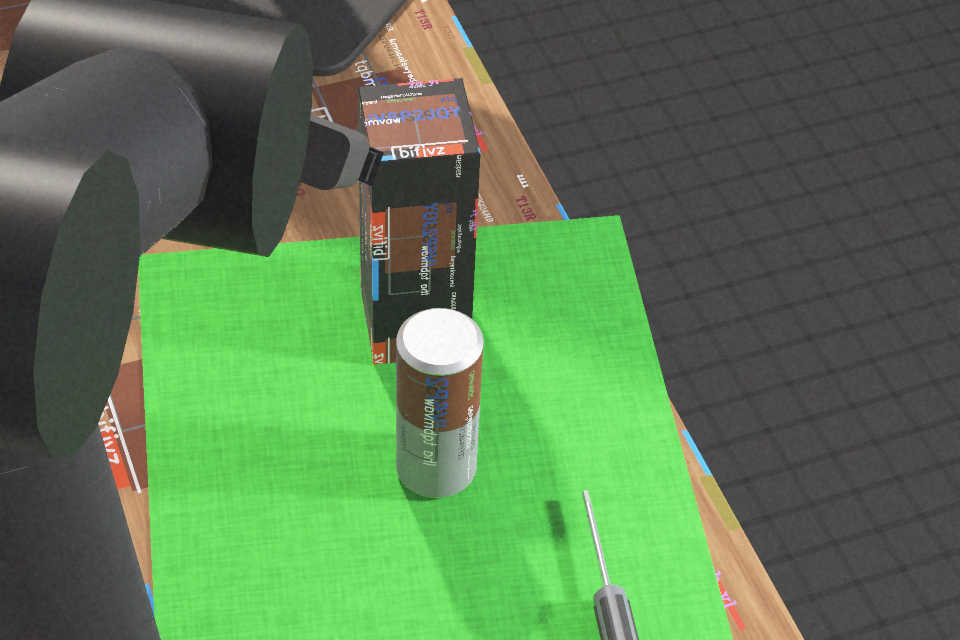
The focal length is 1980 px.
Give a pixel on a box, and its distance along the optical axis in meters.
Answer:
[417, 206], 1.250 meters

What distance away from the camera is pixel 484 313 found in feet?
4.579

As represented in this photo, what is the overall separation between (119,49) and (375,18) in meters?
0.838

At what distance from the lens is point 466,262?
1297 millimetres

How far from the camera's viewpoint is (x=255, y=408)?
133.3 centimetres

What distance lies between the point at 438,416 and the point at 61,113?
57.9 cm

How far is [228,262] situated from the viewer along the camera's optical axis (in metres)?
1.419

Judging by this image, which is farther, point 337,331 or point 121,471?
point 337,331

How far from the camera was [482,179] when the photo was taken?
148.5 cm

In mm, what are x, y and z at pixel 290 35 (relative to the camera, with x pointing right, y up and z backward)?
(-75, 112, -780)

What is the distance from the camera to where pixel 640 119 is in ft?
9.172

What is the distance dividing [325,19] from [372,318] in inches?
13.90

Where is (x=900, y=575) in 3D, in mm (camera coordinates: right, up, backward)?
(489, -297, -2302)

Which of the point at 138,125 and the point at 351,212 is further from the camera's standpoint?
the point at 351,212

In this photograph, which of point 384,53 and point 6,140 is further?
point 384,53

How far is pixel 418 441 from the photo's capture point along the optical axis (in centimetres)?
124.3

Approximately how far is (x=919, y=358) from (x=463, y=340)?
1.438 metres

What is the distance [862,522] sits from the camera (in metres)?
2.350
